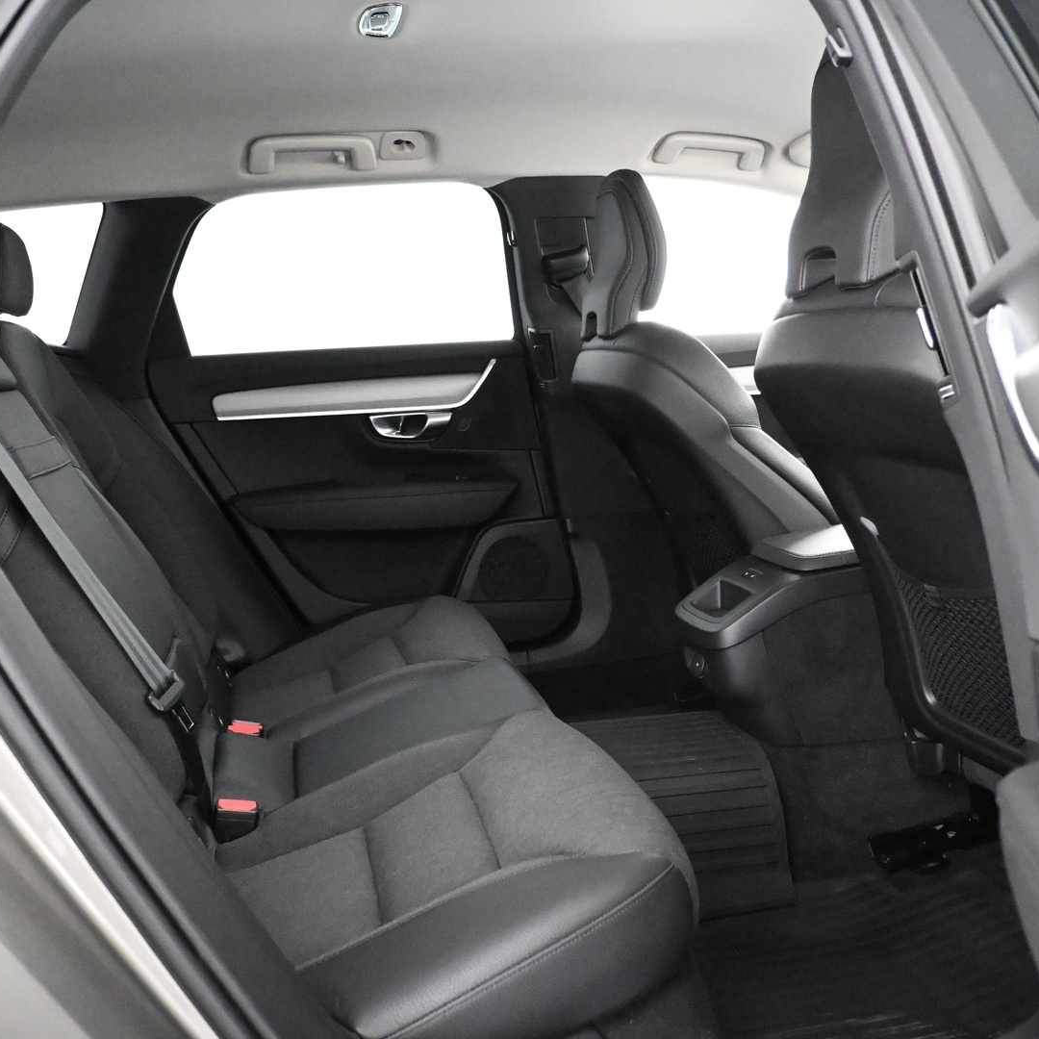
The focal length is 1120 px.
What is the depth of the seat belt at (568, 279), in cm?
209.2
